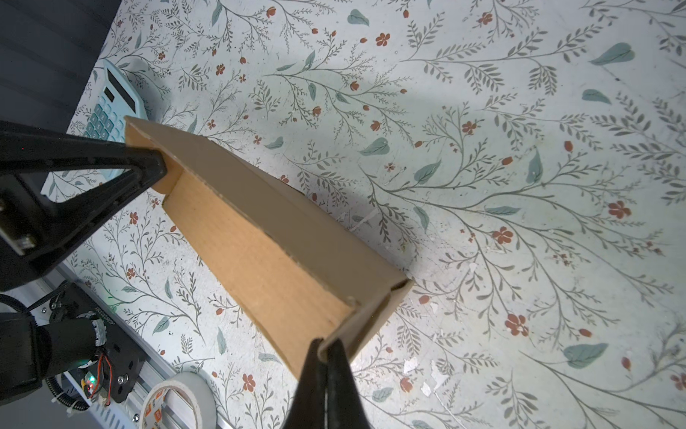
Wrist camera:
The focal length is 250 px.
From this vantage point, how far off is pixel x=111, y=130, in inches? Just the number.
14.9
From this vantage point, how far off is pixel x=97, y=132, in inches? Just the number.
15.4
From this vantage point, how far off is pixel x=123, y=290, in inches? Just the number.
14.4
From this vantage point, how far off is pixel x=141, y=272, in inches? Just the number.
14.2
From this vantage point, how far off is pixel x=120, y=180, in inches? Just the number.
5.3
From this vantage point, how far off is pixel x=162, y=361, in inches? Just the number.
13.2
